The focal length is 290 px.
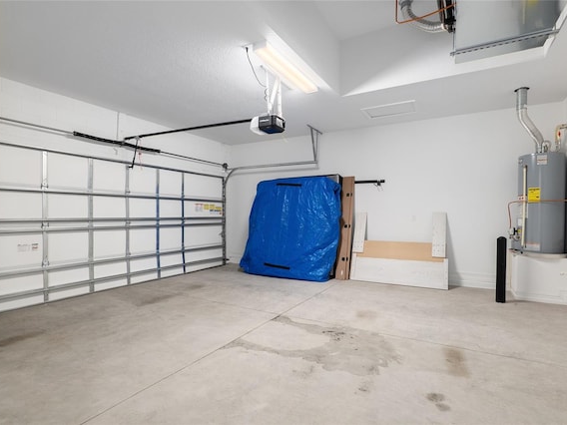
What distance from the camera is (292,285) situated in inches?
170

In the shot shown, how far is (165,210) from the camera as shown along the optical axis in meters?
5.07

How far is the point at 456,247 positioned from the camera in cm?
428

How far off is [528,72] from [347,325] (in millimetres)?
3220

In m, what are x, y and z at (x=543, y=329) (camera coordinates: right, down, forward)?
(2.37, 1.07, 2.58)

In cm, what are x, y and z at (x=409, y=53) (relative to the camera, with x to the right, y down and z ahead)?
(144, -182, 325)

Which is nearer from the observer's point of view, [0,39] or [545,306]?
[0,39]

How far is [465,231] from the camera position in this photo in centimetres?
423

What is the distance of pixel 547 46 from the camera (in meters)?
2.60

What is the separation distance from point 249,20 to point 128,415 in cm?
278

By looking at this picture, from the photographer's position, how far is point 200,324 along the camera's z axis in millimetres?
2774

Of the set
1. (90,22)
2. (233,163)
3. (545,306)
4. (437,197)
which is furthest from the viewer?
(233,163)

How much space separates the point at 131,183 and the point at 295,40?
3.31 m

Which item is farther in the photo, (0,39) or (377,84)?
(377,84)

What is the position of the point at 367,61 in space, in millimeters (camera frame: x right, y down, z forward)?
(1037, -1857, 3512)

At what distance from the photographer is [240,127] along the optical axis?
16.8ft

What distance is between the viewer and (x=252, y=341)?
94.0 inches

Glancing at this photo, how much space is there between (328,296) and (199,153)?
12.5 feet

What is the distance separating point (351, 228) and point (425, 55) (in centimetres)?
279

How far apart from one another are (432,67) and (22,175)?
4.85 metres

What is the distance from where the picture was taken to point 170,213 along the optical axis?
5158 millimetres

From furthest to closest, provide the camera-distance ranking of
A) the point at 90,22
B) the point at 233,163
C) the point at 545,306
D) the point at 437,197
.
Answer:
1. the point at 233,163
2. the point at 437,197
3. the point at 545,306
4. the point at 90,22

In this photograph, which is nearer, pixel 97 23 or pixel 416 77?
pixel 97 23
